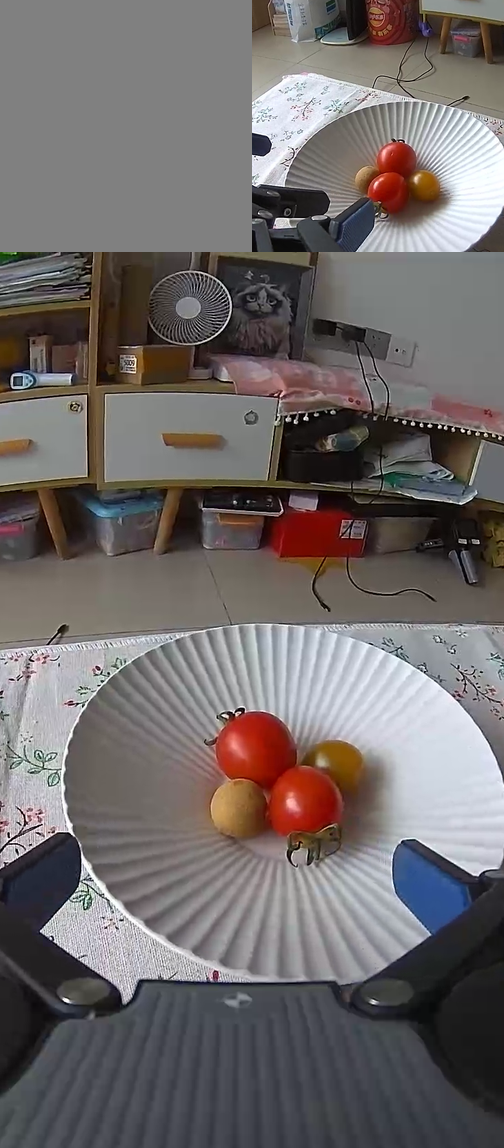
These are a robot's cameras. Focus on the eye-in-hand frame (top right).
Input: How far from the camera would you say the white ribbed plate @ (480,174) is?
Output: about 10 inches
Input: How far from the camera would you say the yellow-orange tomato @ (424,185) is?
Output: about 10 inches
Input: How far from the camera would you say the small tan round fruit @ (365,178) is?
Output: about 11 inches
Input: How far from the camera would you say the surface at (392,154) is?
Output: about 11 inches
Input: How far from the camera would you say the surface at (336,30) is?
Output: about 64 inches
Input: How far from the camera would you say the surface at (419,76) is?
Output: about 44 inches
